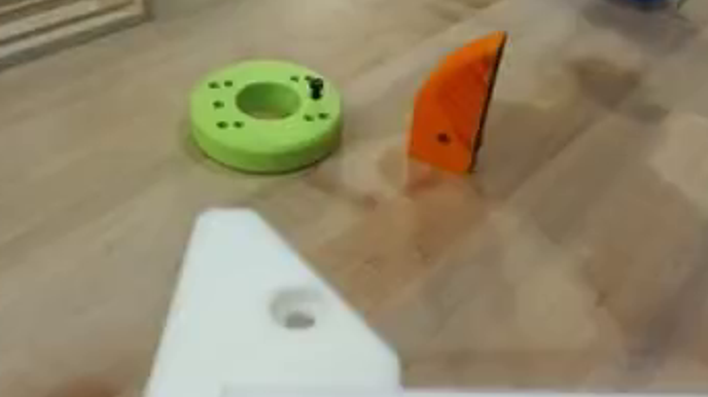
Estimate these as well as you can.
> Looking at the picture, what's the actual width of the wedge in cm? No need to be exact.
around 4 cm
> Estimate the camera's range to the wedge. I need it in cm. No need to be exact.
around 41 cm
